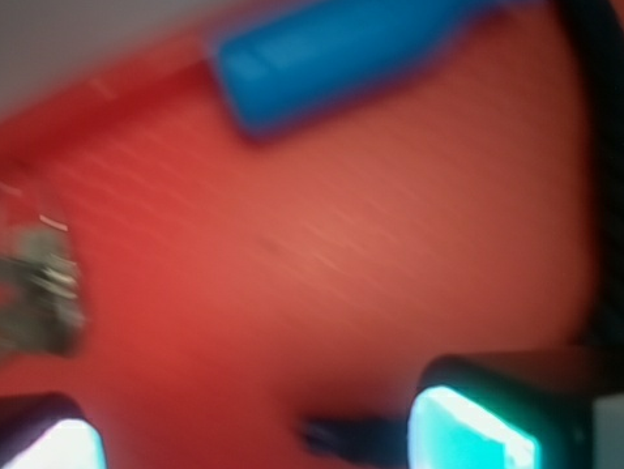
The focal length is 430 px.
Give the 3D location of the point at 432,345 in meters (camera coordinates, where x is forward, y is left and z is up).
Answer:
(0.143, -0.040, -0.036)

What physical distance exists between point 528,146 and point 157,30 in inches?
5.28

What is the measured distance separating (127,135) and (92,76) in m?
0.024

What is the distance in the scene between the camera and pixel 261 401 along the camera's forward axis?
13.9cm

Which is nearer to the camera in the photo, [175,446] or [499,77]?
[175,446]

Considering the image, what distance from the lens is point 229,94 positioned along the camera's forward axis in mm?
134

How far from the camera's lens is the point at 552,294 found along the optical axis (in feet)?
0.478

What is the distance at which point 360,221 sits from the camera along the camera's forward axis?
5.87 inches

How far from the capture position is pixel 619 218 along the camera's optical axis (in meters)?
0.144

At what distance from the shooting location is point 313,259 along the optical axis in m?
0.147

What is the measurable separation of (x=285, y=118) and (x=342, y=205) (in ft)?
0.114

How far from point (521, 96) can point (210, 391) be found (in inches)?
5.80

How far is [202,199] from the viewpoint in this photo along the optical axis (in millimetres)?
150

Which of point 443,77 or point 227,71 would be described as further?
point 443,77

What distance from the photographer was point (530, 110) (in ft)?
0.510

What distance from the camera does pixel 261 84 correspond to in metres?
0.130

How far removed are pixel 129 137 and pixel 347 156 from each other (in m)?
0.078

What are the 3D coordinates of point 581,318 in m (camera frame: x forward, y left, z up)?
(0.144, -0.089, -0.027)

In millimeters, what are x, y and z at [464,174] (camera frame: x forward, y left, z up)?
(152, -51, 20)

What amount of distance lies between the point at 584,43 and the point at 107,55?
6.60 inches
